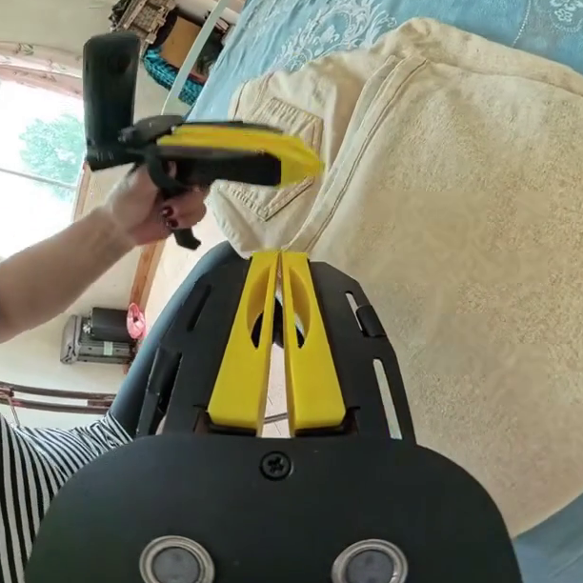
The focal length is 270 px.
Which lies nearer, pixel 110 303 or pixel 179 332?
pixel 179 332

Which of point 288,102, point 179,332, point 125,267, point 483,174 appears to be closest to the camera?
point 179,332

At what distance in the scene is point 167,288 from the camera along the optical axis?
2.975m

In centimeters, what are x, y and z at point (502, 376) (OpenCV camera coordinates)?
(15.3, 6.6, 15.6)

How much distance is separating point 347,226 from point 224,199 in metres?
0.236

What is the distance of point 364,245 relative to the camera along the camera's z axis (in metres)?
0.253

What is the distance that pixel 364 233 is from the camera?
0.830 ft

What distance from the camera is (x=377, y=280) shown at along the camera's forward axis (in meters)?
0.242

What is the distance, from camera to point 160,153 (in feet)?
0.470

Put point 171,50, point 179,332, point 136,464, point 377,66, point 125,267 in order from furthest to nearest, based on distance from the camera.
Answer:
1. point 125,267
2. point 171,50
3. point 377,66
4. point 179,332
5. point 136,464

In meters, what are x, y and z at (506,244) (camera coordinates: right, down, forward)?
(0.160, -0.030, 0.159)

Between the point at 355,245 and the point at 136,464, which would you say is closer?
the point at 136,464

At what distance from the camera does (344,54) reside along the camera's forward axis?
0.268 m

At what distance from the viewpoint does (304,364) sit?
0.247 ft

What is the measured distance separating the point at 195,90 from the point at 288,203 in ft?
8.677

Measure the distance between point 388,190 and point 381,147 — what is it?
0.048m

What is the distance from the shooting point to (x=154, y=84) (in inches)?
88.33

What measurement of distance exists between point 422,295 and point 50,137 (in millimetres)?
3936

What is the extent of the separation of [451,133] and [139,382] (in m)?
0.565

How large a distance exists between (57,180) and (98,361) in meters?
2.769

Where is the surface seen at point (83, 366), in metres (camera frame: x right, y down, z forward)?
(-3.231, 1.271, 3.367)

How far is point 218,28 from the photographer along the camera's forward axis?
155.4 centimetres
